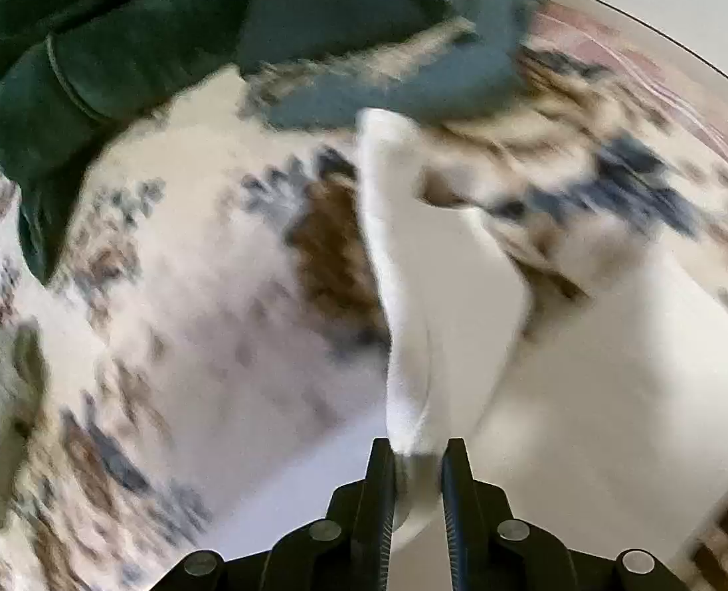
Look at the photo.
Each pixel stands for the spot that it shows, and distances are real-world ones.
### need distance pixel (327, 580) to pixel (505, 543)
Answer in a sentence.
They're about 33 mm apart.

### need distance pixel (295, 568) to pixel (457, 518)
Answer in a sentence.
They're about 34 mm apart.

### How far from the camera would you say pixel (457, 518) is? Answer in a sentence.
The camera is 70 mm from pixel (457, 518).

### Tell me the distance between the camera and pixel (327, 580). Answer in a sentence.
It's roughly 57 mm from the lens.

### What's the depth to pixel (295, 568)? Answer in a sentence.
It's about 57 mm away.

